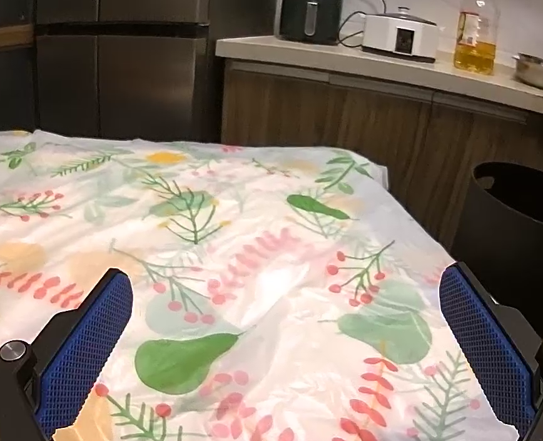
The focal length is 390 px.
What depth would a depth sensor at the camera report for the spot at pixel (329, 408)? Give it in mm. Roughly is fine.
254

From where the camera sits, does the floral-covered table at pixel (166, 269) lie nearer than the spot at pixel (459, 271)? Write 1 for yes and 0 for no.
0

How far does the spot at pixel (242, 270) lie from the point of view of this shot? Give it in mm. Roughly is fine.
365

